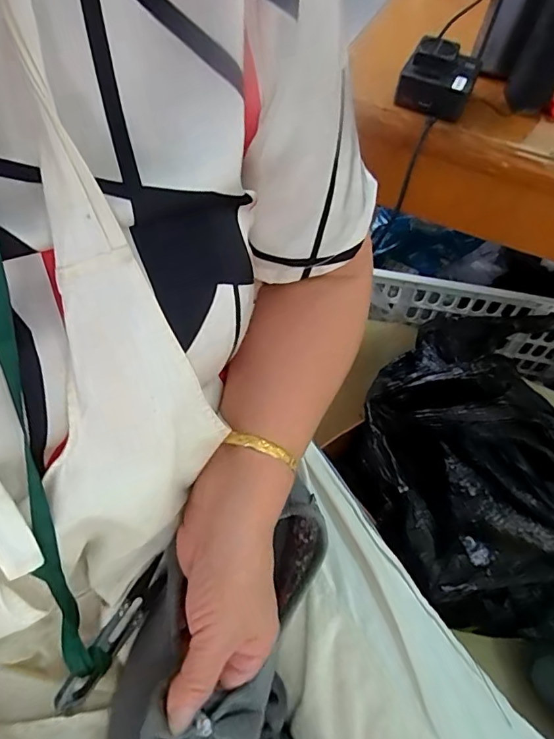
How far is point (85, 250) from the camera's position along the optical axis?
0.178m

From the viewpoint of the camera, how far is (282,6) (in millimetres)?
197

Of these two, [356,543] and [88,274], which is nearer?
[88,274]

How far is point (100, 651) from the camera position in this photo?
31.5 centimetres

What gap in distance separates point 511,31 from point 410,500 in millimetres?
543

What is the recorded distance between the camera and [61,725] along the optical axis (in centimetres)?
31.3

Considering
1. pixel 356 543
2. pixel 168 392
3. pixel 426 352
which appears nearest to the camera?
pixel 168 392

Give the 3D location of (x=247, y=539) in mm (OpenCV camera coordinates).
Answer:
(-18, 100, 292)

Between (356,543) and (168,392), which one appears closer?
(168,392)

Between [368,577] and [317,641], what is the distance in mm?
59

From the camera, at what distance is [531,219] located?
1.638 feet

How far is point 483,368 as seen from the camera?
0.649 meters

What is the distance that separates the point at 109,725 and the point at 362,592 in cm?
18.9

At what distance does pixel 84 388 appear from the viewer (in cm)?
20.6

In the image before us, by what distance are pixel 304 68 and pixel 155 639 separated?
1.127ft

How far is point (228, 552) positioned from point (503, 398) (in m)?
0.467

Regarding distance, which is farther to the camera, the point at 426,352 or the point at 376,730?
the point at 426,352

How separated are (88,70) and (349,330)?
8.73 inches

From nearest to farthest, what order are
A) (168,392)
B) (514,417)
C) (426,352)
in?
(168,392), (514,417), (426,352)

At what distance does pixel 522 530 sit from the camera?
636 mm

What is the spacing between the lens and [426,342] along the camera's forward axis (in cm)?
75.4

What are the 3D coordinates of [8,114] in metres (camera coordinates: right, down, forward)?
(-0.089, -0.084, 0.164)

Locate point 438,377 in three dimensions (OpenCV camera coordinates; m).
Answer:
(0.218, 0.010, 0.671)
